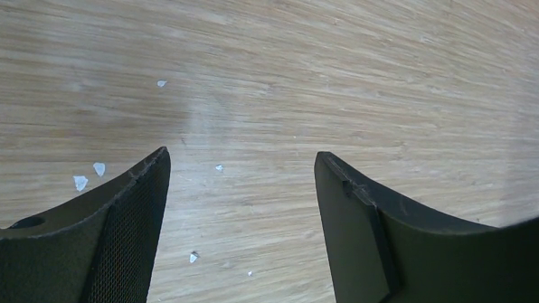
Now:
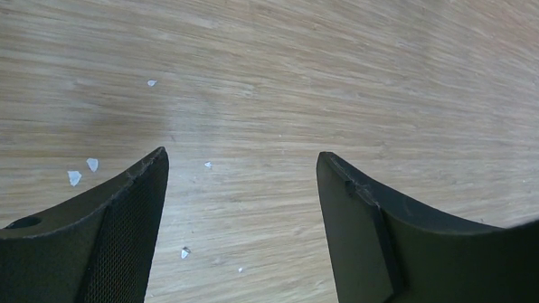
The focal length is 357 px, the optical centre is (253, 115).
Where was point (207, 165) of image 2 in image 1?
[218, 168]
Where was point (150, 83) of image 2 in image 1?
[160, 84]
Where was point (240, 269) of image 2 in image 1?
[249, 272]
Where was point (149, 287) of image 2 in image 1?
[155, 291]
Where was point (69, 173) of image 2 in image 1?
[75, 178]
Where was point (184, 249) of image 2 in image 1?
[192, 253]
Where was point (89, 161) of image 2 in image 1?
[95, 165]
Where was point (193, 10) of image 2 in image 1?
[207, 5]
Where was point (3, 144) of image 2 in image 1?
[6, 149]
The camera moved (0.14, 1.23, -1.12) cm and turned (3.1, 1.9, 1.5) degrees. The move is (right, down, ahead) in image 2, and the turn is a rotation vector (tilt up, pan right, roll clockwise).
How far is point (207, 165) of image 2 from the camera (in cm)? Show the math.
Match in image 1: (218, 168)
Lens distortion: small
Without the rotation = (218, 168) rotated by (-3.1, -1.9, -1.5) degrees = (207, 189)
Disparity in y = 189 − 165 = 24 px
Pixels from centre = 189 − 115 = 74 px
Depth = (focal length × move down − pixels from centre × move ahead) ÷ disparity = (357 × 1.23 − 74 × (-1.12)) ÷ 24 = (439.11 − (-82.88)) ÷ 24 = 521.99 ÷ 24 = 21.7 cm
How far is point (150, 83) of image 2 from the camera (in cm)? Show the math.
Match in image 1: (160, 84)
Lens distortion: small
Without the rotation = (160, 84) rotated by (-3.1, -1.9, -1.5) degrees = (147, 106)
Disparity in y = 106 − 83 = 23 px
Pixels from centre = 106 − 115 = -9 px
Depth = (focal length × move down − pixels from centre × move ahead) ÷ disparity = (357 × 1.23 − (-9) × (-1.12)) ÷ 23 = (439.11 − 10.08) ÷ 23 = 429.03 ÷ 23 = 18.7 cm
